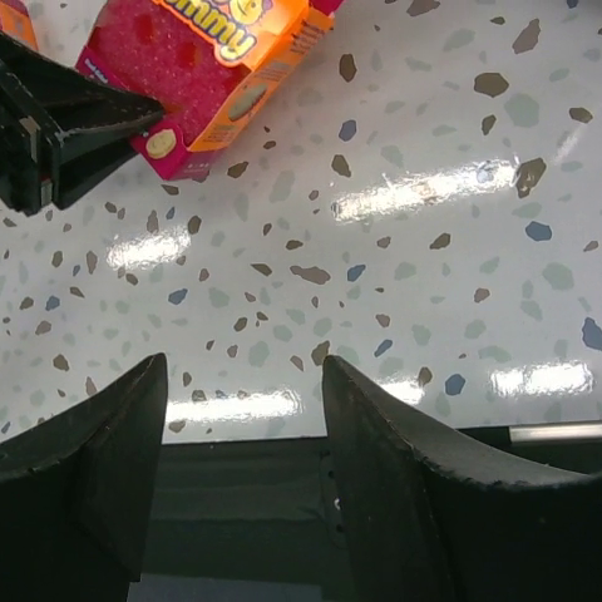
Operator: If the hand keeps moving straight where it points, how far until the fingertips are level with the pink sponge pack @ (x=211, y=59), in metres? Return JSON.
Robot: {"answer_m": 0.203}
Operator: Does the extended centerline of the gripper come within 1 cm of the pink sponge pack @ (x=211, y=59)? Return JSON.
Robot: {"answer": false}
